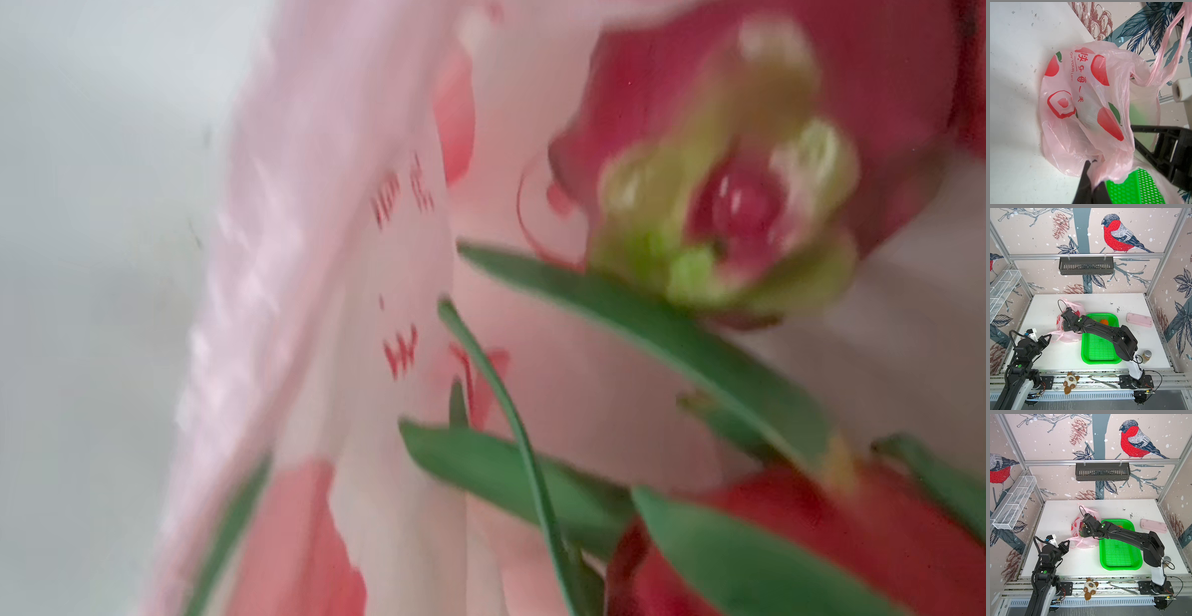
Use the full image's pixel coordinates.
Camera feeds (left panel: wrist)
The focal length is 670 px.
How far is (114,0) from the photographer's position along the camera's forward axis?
34.1 centimetres

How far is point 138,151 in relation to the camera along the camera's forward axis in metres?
0.31

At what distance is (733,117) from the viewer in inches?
4.98

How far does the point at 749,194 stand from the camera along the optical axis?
0.13m

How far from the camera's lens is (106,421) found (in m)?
0.29

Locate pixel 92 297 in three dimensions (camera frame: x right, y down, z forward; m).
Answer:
(-0.179, -0.003, 0.305)

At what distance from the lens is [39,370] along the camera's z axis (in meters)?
0.31

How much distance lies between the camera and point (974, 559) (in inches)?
5.04

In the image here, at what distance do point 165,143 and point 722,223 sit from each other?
266 mm

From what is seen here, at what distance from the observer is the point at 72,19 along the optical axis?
34.8 cm

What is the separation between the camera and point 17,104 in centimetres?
34.8

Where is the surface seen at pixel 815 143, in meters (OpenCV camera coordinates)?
(0.059, -0.027, 0.124)

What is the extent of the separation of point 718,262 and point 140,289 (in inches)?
10.09

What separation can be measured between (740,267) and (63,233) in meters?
0.31

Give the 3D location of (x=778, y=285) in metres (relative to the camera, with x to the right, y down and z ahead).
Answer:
(0.058, -0.004, 0.136)
